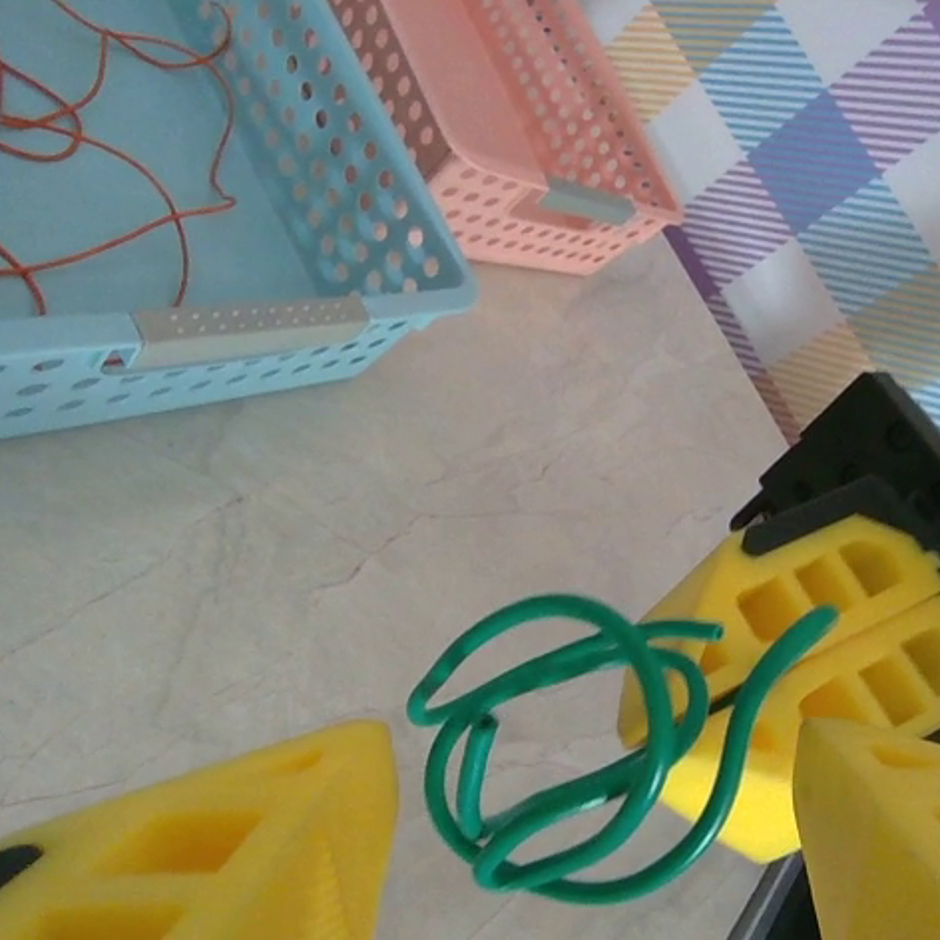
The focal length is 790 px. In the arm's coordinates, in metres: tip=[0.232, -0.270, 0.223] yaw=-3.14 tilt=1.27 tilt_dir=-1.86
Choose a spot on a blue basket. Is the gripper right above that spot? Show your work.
Blue basket: at (261, 333)
Where the gripper would land: below the picture
Error right in the picture ~ -0.031 m
Error up in the picture ~ 0.151 m
Picture right, in the arm's axes = (cos(yaw), sin(yaw)) = (cos(-3.14), sin(-3.14)) = (-1.000, -0.002)
Picture up, in the arm's axes = (-sin(yaw), cos(yaw)) = (0.002, -1.000)
Move = error right * picture right + error up * picture up = -0.031 * (-1.000, -0.002) + 0.151 * (0.002, -1.000) = (0.031, -0.151) m
Goal = tip + move = (0.232, -0.270) + (0.031, -0.151) = (0.263, -0.421) m
Distance to move = sqrt(0.031**2 + (-0.151)**2) = 0.154 m
Lined up (within 0.02 m)? 0.154 >= 0.02, so no
